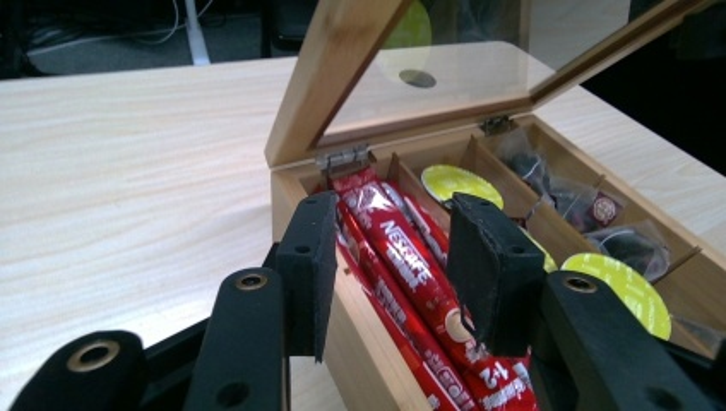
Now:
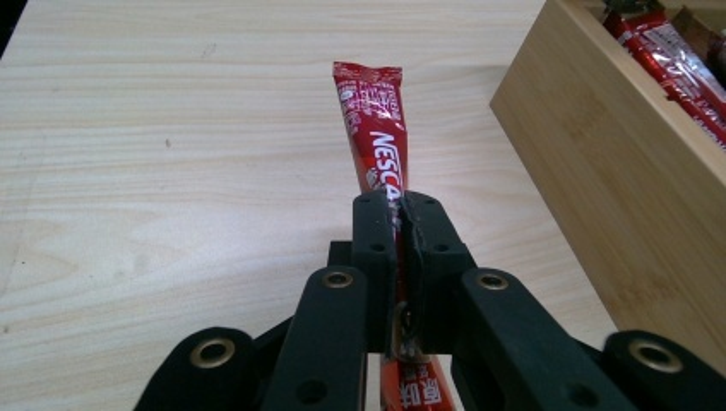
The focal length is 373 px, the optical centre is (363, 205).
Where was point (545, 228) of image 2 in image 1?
[312, 374]
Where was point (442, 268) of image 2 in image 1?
on the gripper
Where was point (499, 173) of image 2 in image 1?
hidden
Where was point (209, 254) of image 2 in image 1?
out of view
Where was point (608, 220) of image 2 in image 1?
[341, 371]
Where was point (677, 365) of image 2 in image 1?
on the gripper
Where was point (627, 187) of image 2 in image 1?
[340, 347]
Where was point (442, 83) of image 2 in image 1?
[227, 234]
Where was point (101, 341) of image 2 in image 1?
out of view
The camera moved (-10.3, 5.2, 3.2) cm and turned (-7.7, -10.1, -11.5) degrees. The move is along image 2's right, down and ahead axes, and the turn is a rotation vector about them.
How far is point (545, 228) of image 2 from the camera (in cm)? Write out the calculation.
In image 1: (312, 374)
Lens distortion: small
Corrected for the turn = (312, 374) rotated by (7.7, 10.1, 11.5) degrees = (353, 309)
Parallax in x = 353 - 545 = -192 px
Pixels from centre = 353 - 363 = -10 px
Depth = (focal length * move right - pixels from centre * move ahead) / parallax = (373 * (-10.3) - (-10) * 3.2) / (-192) = (-3841.9 - (-32)) / (-192) = -3809.9 / (-192) = 19.8 cm
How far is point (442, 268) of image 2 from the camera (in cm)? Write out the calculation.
In image 1: it moves with the camera, so can't triangulate
Depth: about 7.5 cm
